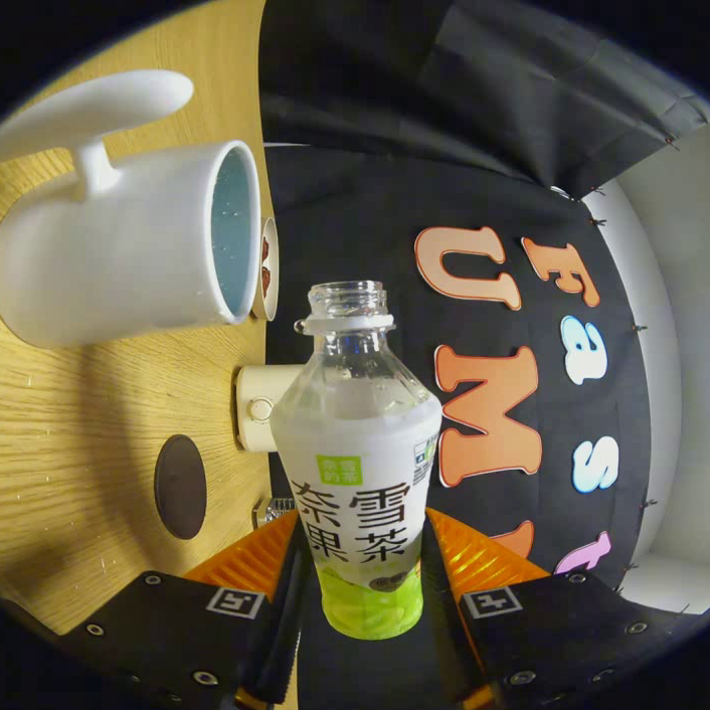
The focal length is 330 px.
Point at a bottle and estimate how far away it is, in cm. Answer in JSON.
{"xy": [356, 410], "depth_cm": 8.7}
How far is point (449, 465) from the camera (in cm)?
60.8
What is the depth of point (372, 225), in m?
0.64
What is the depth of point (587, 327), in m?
0.72
